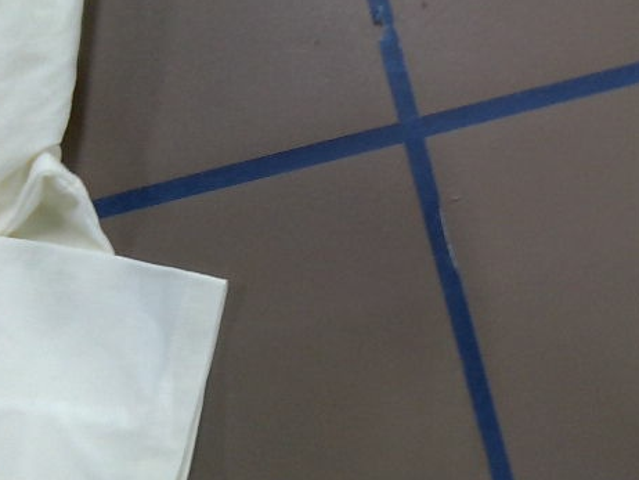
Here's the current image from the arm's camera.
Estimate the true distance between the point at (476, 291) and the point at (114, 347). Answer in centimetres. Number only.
17.0
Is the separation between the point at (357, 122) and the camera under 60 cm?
Yes
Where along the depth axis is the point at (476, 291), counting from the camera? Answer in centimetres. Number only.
29.6
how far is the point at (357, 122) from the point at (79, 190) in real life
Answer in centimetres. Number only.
13.2
